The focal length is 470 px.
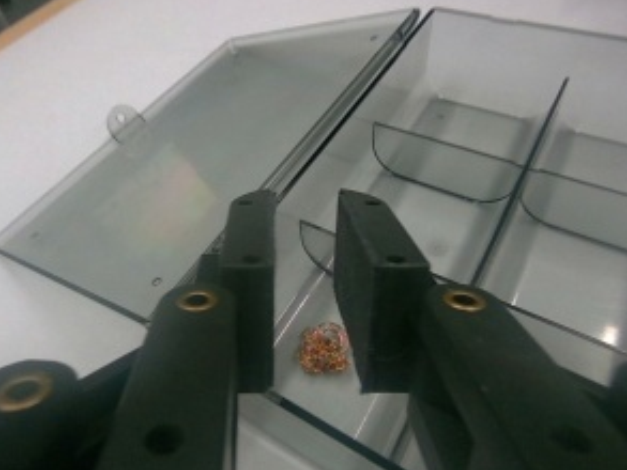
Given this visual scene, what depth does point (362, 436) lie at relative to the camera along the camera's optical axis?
0.458ft

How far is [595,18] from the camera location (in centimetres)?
28.2

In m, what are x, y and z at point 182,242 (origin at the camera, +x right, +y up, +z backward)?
(-0.055, -0.003, -0.193)

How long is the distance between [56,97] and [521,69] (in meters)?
0.254

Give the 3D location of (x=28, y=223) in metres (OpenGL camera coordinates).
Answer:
(-0.133, 0.006, -0.205)

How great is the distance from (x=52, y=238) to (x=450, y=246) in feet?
0.557

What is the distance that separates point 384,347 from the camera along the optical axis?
8.6 centimetres

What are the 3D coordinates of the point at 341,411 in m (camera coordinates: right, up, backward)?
(0.008, -0.055, -0.145)

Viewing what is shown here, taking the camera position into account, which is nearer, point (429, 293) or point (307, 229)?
point (429, 293)

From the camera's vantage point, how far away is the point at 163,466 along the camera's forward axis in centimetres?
4.7

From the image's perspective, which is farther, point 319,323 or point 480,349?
point 319,323

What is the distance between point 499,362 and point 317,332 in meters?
0.096

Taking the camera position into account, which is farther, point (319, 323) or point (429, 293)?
point (319, 323)

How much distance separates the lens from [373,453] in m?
0.094

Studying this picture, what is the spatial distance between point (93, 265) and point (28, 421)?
148 millimetres

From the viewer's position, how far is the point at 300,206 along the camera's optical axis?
0.544ft

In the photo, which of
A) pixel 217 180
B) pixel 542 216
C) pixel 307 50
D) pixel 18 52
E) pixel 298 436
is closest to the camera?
pixel 298 436

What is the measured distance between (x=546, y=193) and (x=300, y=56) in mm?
166

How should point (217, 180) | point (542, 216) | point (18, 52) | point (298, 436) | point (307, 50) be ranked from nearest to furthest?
point (298, 436) → point (542, 216) → point (217, 180) → point (307, 50) → point (18, 52)

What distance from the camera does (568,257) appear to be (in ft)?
0.581

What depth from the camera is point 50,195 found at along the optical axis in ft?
0.710

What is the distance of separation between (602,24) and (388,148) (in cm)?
17.5

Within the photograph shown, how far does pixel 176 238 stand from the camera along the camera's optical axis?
0.195 metres
